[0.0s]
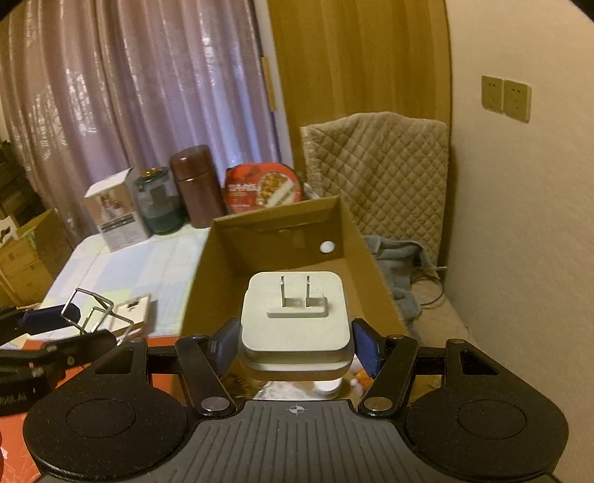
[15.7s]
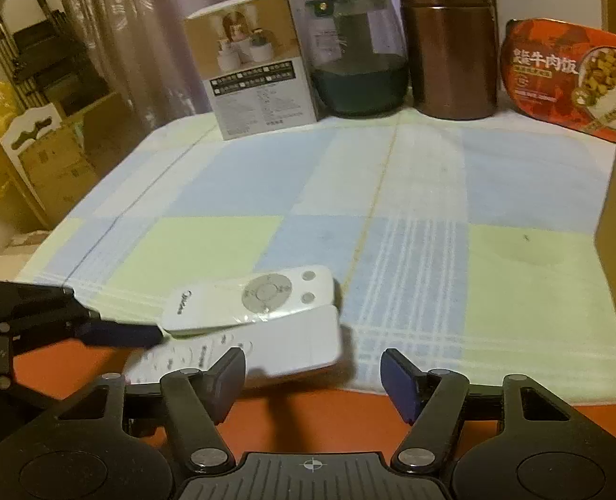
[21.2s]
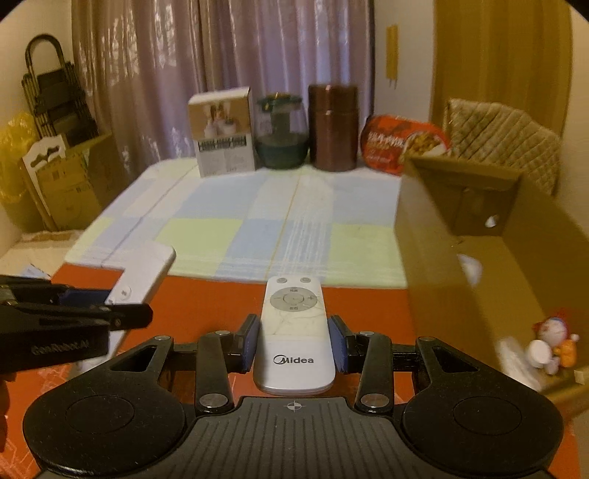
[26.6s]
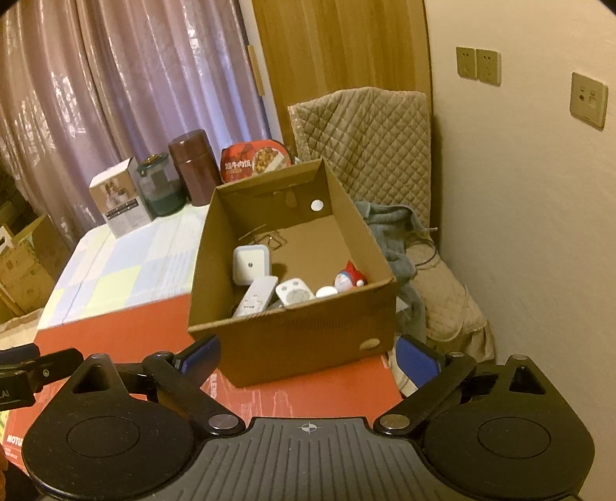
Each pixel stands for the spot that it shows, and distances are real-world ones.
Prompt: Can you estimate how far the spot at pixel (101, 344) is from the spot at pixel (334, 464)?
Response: 22.7 inches

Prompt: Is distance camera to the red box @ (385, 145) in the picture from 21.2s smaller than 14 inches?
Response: No

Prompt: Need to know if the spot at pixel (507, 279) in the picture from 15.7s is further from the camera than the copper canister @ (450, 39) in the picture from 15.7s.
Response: No

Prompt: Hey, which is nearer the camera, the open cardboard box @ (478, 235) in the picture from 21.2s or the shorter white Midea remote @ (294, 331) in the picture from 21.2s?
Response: The shorter white Midea remote

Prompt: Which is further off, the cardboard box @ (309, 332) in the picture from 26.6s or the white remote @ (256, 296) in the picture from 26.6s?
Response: The white remote

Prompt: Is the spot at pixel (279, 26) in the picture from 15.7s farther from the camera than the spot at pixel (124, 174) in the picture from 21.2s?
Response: No

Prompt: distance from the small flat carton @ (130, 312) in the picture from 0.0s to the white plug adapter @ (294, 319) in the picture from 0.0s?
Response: 18.0 inches

